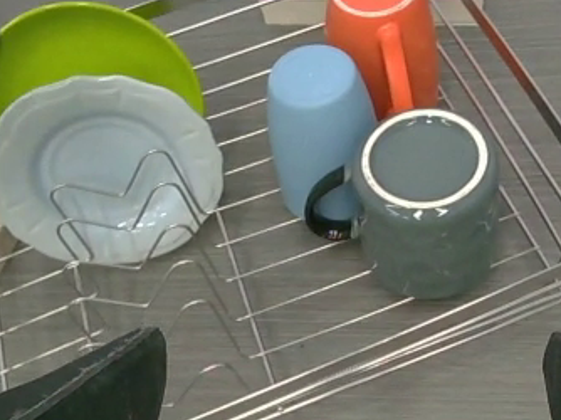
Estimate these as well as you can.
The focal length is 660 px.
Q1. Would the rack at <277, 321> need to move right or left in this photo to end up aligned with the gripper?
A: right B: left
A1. A

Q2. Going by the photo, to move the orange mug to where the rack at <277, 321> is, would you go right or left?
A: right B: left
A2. B

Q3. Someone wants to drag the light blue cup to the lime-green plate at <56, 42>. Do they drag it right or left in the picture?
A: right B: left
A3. B

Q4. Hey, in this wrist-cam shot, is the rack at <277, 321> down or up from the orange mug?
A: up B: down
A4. B

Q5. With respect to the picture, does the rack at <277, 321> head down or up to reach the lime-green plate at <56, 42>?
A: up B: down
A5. A

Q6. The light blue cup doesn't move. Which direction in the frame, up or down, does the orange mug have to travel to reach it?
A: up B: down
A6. B

